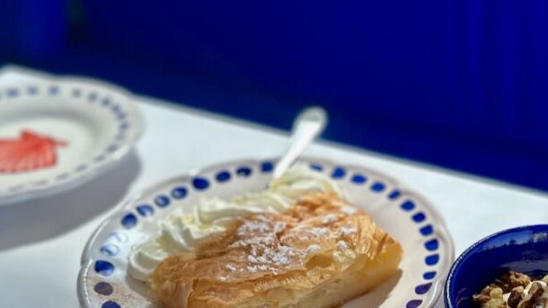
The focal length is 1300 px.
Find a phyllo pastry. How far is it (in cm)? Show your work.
Location: (276, 270)
Endpoints: (163, 305), (388, 235)
Apparent span = √((388 - 163)² + (305 - 235)²) = 236 px
Real span ≈ 12.0 cm
Depth = focal length × real span / apparent span = 1300 × 12.0 / 236 = 66.1 cm
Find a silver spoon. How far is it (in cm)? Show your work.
Location: (301, 137)
Endpoints: (273, 179), (321, 108)
Apparent span = √((321 - 273)² + (179 - 108)²) = 86 px
Real span ≈ 5.4 cm
Depth = focal length × real span / apparent span = 1300 × 5.4 / 86 = 81.6 cm
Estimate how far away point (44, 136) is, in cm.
85.6
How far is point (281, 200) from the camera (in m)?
0.734
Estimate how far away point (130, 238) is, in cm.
71.2
